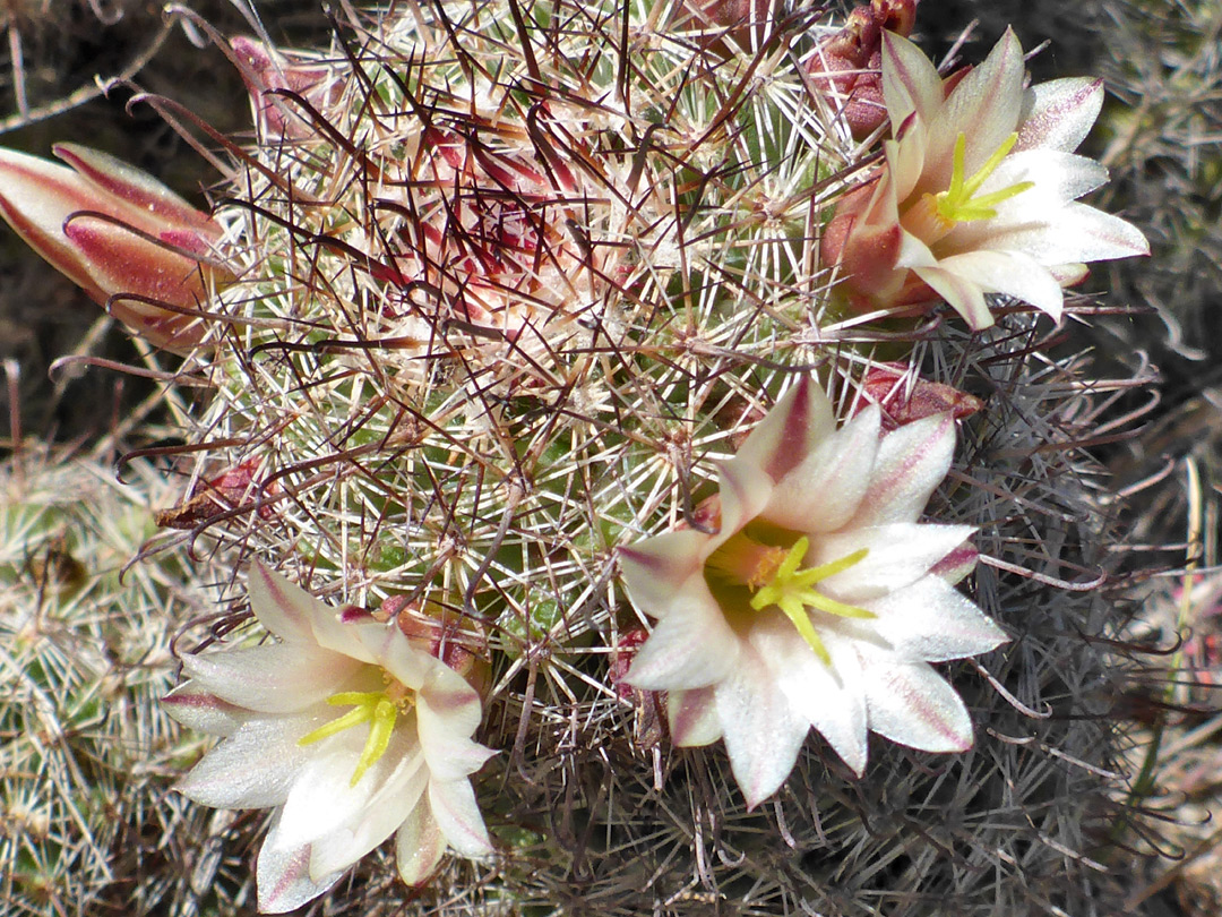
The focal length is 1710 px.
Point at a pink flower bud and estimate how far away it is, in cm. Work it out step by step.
Pixel: (913, 396)
Opposite edges: (861, 386), (982, 406)
Span in the image = √((982 - 861)² + (406 - 386)²) = 123 px
Actual span ≈ 1.2 cm
Depth = focal length × actual span / span in the image = 1710 × 1.2 / 123 = 16.7 cm
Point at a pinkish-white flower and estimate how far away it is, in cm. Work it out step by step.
Pixel: (810, 596)
Opposite edges: (733, 772), (910, 423)
Span in the image = √((910 - 733)² + (772 - 423)²) = 391 px
Actual span ≈ 3.5 cm
Depth = focal length × actual span / span in the image = 1710 × 3.5 / 391 = 15.3 cm
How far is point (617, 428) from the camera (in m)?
0.16
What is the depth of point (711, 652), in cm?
14.7
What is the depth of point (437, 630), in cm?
16.3
